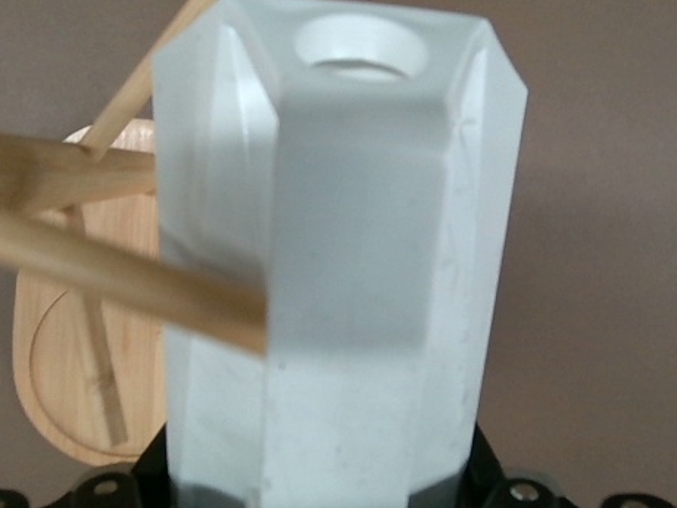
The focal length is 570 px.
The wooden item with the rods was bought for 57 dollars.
Compute the depth of the point at column 523, row 174 in camera coordinates. Use inches.
about 15 in
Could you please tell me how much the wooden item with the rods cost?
It cost 57 dollars.
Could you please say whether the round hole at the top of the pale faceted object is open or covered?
The round hole is open.
Distance of the point at column 451, row 214 from camera < 8.4 in?
yes
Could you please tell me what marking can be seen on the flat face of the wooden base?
A curved, grooved outline
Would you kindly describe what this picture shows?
A large, pale, faceted object with a round opening at its top stands in front of a wooden item with rods and a rounded base, against a plain brownish-grey background, with black parts along the bottom edge.
Tell me how far into the scene the point at column 19, row 146 sits, measured from the camera. Use inches.
about 6 in
Is the point near column 340, row 305 less than 5 in away from where the picture was taken?
yes
